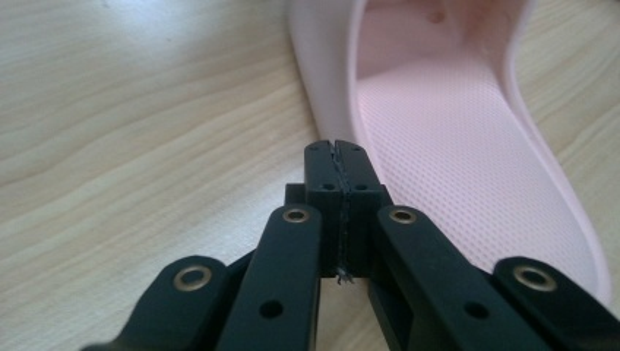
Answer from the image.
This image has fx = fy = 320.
Tell me which of pixel (190, 272) and pixel (369, 209) is more distant from the lens.
Pixel (369, 209).
I need the actual distance from pixel (261, 60) to pixel (190, 272), not the on-screen one. In cm, please. Round it.
14 centimeters.
Next: depth of pixel (261, 60) minus depth of pixel (167, 269). In cm, please. Round it.
11 centimeters.
Any idea how far pixel (287, 154) is from pixel (369, 209), in cm? Round it.
7 centimeters.
need distance pixel (190, 227) to pixel (167, 269)
In cm, please. Round it.
7 centimeters.
At what distance from the camera does pixel (402, 179) appear, in cm? Round it.
14 centimeters.
From where this photo was taken, how far away is pixel (287, 154), in cm? Round it.
15 centimeters.
How much distance separates the camera from pixel (190, 227), in cm? Round it.
13 centimeters.
